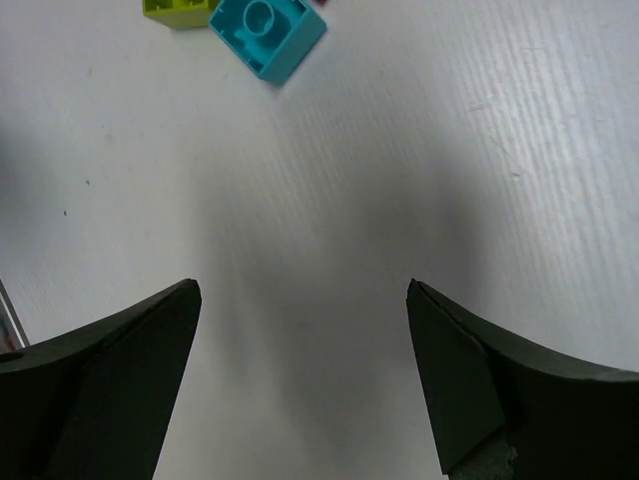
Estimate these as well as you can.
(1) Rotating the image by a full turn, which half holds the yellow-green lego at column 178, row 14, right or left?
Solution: left
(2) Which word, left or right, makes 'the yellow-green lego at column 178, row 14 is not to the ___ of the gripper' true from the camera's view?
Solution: right
